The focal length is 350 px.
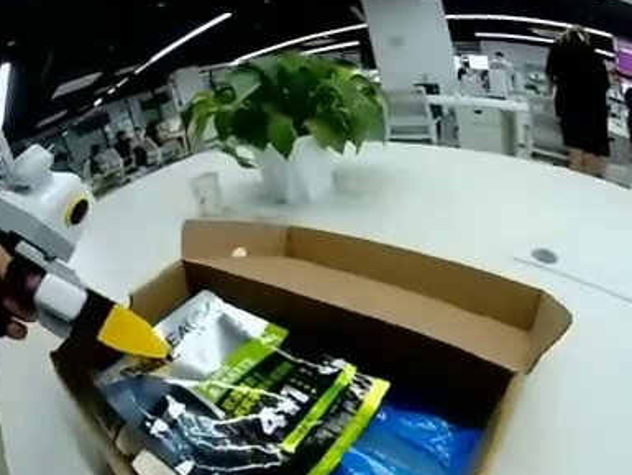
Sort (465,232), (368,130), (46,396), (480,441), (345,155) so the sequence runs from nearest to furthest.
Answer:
(480,441), (46,396), (465,232), (368,130), (345,155)

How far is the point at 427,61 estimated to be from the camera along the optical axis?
4647 millimetres

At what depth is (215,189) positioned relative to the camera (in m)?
0.710

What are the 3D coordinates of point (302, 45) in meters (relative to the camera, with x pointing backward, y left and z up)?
(-5.717, 0.069, 3.580)

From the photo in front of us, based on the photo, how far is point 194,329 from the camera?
225mm

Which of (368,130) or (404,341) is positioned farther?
(368,130)

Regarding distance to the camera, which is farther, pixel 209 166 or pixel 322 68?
pixel 209 166

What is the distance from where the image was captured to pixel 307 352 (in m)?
0.204

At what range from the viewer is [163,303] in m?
0.292

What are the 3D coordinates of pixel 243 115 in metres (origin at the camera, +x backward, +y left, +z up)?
(-0.574, 0.115, 0.217)

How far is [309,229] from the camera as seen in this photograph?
411mm

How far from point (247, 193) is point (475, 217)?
514mm

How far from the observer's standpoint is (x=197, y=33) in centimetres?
487.9

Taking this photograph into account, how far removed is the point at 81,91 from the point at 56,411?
21.979 feet

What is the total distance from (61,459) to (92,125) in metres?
6.571

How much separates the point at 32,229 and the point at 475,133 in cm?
311.9

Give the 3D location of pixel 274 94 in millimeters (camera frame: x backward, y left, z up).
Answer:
(-552, 58, 245)

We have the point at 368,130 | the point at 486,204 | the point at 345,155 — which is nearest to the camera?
the point at 486,204

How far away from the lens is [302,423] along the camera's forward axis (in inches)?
6.24

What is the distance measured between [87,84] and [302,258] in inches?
251.05

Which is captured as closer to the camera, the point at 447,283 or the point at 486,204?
the point at 447,283

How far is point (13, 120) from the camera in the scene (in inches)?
159.32

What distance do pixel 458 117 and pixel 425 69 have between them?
2.508 m
